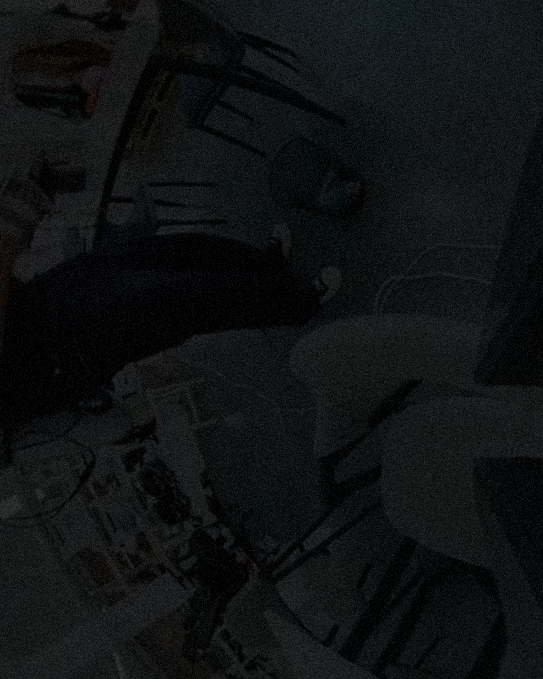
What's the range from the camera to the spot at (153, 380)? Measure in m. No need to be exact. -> 3.0 m
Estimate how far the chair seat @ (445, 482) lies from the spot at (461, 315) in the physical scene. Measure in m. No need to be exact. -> 0.6 m
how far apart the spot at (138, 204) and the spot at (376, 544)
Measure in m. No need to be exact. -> 2.3 m
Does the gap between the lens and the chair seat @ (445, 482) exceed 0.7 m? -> no
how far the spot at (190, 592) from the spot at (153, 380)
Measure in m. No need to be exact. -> 2.1 m
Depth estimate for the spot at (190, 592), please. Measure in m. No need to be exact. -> 1.9 m
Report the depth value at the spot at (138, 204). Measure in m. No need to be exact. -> 1.6 m
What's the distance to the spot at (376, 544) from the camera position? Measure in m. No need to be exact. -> 1.1 m
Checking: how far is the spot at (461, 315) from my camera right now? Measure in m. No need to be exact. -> 0.8 m
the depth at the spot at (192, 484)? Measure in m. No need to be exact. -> 2.9 m
